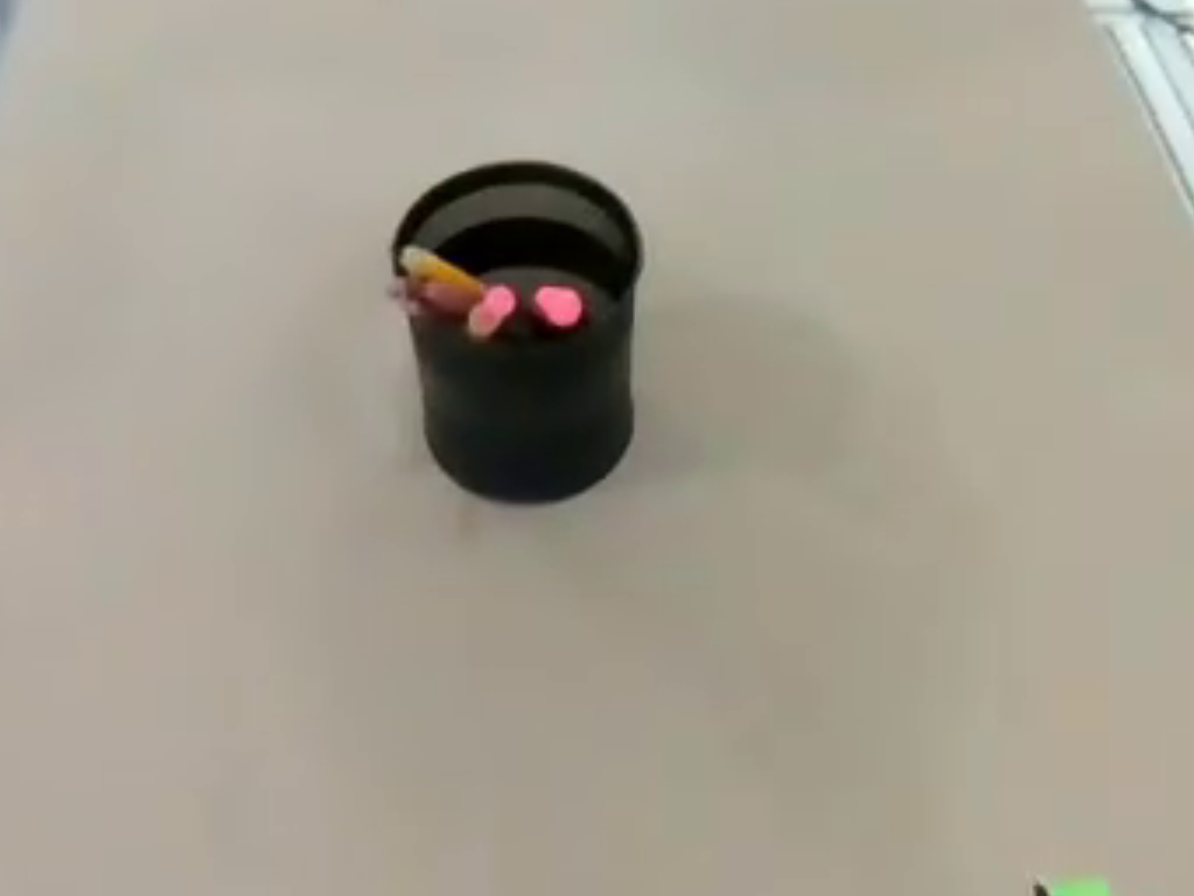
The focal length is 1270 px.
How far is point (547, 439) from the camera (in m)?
0.437
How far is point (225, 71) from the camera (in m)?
0.573
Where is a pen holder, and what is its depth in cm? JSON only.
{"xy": [523, 376], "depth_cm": 40.3}
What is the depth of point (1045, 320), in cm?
52.9
